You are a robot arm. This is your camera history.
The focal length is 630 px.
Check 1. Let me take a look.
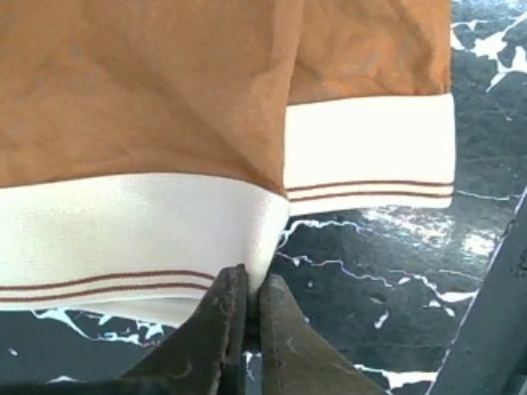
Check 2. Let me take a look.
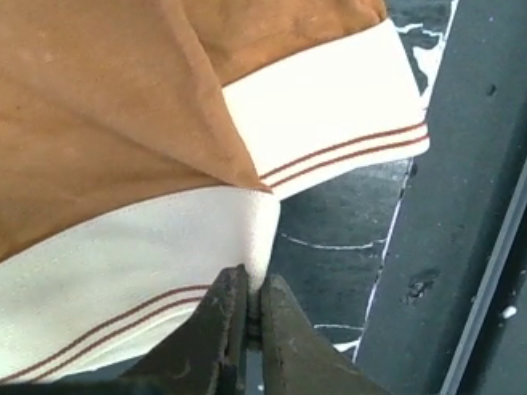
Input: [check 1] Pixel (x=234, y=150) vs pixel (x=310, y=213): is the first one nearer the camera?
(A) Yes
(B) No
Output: (A) Yes
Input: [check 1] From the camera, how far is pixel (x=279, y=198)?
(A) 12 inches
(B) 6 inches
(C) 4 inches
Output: (B) 6 inches
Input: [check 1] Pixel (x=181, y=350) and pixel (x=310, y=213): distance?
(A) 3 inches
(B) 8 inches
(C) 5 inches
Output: (C) 5 inches
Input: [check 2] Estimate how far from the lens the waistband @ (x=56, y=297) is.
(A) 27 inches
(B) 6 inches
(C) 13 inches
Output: (B) 6 inches
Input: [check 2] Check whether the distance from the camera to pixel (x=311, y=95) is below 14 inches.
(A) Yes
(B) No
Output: (A) Yes
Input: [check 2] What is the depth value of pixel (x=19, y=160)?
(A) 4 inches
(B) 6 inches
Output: (B) 6 inches
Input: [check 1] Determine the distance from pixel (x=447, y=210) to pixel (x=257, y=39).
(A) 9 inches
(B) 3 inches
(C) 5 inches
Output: (B) 3 inches
